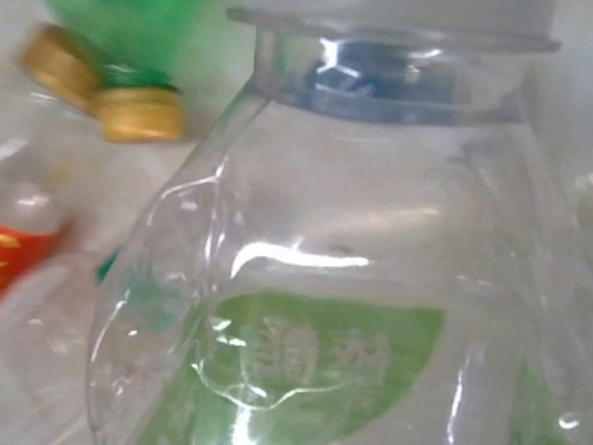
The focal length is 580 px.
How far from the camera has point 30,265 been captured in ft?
0.86

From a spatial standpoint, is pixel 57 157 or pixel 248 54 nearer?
pixel 248 54

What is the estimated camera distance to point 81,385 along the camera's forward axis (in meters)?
0.29

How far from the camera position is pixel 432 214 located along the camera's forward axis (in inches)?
8.76

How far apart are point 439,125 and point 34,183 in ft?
0.62

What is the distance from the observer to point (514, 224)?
0.689 feet

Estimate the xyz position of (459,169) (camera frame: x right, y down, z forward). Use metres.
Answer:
(0.063, -0.020, 0.220)

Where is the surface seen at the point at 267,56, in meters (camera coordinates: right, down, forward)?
(-0.011, -0.067, 0.243)

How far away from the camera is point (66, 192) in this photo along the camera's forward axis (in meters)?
0.28

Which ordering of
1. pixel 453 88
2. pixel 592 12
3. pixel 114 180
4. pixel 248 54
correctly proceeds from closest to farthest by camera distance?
pixel 592 12 < pixel 453 88 < pixel 248 54 < pixel 114 180

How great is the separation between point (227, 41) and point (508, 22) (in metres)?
0.11

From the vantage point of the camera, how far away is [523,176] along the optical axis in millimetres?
207

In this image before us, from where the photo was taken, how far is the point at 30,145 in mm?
289

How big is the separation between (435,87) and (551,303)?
93 mm

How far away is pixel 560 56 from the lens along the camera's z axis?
0.654ft

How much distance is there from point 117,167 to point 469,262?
16.2 cm

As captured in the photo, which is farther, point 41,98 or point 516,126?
point 41,98
